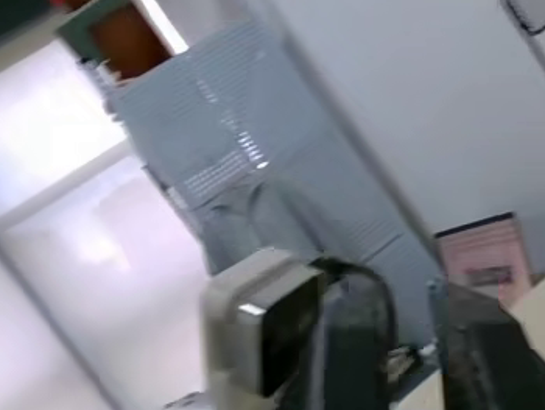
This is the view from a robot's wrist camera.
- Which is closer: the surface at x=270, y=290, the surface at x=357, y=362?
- the surface at x=357, y=362
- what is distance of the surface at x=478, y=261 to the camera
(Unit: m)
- roughly 1.227 m
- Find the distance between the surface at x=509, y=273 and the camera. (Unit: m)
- roughly 1.114 m
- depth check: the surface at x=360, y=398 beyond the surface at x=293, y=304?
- no
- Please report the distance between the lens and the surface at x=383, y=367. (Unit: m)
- roughly 0.072 m
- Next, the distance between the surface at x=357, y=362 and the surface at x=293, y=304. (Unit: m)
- roughly 0.172 m
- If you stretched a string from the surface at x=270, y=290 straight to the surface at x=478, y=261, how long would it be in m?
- roughly 1.076 m
